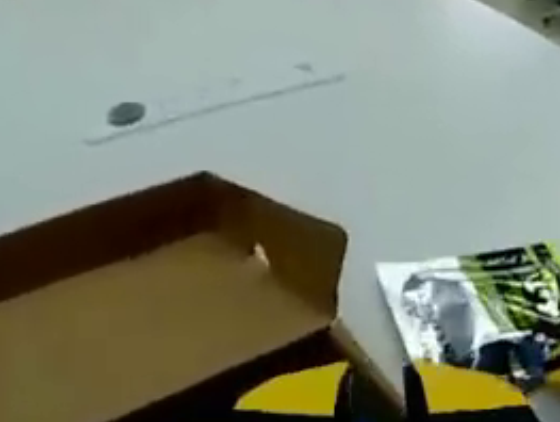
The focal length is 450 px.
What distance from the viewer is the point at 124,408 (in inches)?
5.96

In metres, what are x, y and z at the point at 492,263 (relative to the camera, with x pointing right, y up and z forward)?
(0.154, -0.041, 0.303)

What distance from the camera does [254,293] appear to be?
0.215m

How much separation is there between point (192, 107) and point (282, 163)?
12.2cm

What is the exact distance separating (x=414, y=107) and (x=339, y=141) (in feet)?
0.351

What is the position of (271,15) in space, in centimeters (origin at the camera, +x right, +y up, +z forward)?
(-2.1, 28.0, 61.4)

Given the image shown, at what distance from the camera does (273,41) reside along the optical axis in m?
0.552

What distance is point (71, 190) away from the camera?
0.353 metres

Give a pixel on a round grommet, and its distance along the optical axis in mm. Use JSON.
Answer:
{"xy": [124, 114], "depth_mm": 430}

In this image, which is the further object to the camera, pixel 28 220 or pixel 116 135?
pixel 116 135

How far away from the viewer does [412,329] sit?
27.0 centimetres

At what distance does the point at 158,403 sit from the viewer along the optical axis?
0.154 m

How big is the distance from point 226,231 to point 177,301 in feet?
0.245

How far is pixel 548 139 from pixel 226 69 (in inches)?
14.60

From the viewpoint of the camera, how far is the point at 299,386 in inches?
3.93

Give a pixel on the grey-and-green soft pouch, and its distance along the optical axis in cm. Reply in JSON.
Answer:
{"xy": [497, 299], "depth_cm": 28.2}

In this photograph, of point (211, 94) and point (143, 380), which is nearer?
point (143, 380)

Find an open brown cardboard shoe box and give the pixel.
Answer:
(7, 365)

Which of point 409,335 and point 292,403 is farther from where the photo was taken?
point 409,335

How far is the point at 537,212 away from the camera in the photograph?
34.5 centimetres
